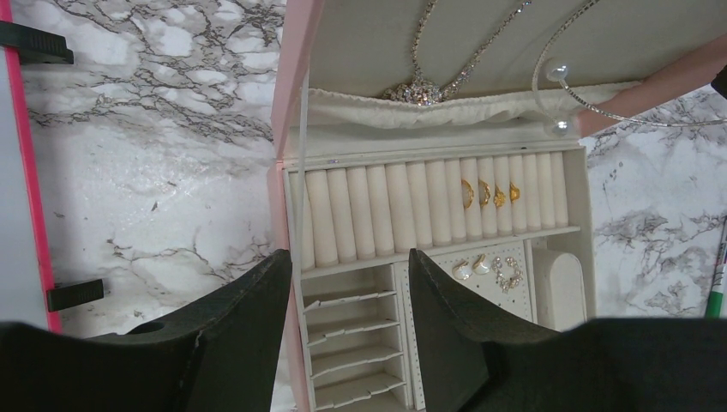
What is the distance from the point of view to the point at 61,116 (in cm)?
23.9

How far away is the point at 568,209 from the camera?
28.5 cm

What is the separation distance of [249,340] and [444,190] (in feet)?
0.62

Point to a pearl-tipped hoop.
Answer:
(558, 69)

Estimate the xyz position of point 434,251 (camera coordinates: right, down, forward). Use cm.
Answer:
(4.4, 2.7, 24.6)

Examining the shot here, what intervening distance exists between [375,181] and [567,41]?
0.415 ft

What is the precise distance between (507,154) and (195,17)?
24.5cm

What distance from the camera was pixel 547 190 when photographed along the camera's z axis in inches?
10.90

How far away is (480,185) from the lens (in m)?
0.26

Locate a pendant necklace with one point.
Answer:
[425,91]

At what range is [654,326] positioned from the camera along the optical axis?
0.03 meters

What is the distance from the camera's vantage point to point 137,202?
255 millimetres

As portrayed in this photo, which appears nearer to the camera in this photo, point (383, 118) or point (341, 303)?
point (383, 118)

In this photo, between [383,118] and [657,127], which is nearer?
[383,118]

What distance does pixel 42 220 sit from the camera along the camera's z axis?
216mm

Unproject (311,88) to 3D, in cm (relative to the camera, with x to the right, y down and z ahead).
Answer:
(-2.4, -5.3, 16.3)

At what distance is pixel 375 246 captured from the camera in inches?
9.46

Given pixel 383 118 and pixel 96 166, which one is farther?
pixel 96 166

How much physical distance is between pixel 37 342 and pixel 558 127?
301 mm
